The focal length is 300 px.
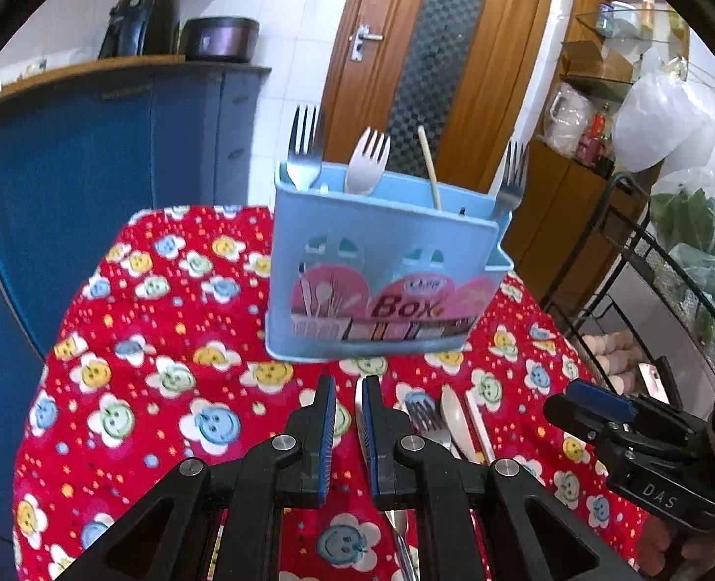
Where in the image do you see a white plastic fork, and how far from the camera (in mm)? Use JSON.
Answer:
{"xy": [368, 160], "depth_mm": 206}

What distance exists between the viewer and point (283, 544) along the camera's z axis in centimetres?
12.2

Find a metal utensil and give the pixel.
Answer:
[359, 411]

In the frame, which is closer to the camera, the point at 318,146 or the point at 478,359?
the point at 318,146

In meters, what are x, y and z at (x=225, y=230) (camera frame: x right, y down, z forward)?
(-0.164, -0.076, 0.350)

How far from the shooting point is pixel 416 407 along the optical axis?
21.6 cm

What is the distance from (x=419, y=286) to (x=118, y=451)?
0.758 feet

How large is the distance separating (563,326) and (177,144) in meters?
0.994

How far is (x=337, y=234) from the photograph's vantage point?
171 mm

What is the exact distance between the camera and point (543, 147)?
964mm

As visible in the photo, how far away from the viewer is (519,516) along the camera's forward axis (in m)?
0.046

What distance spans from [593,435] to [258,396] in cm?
21.0

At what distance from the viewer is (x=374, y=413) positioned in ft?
0.303

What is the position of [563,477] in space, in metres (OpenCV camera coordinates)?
(0.179, 0.157, 0.178)

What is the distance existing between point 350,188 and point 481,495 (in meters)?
0.201

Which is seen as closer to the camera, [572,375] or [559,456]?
[559,456]

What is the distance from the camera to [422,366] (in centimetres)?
24.1

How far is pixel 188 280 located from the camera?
27.5 centimetres

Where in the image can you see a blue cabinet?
(88, 175)

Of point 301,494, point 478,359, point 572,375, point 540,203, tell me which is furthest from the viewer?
point 540,203
